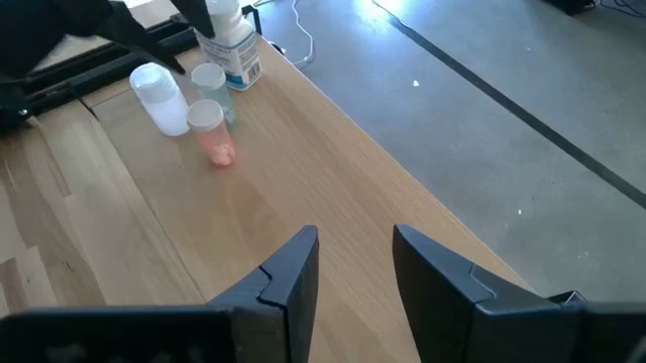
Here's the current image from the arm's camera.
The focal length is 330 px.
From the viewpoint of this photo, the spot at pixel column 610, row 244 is 4.3 feet away.
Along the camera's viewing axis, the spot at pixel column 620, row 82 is 5.9 feet out.
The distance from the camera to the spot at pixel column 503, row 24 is 6.7 feet.
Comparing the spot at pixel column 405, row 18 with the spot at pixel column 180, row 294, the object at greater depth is the spot at pixel column 405, row 18.
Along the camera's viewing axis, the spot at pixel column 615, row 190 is 4.8 feet out.
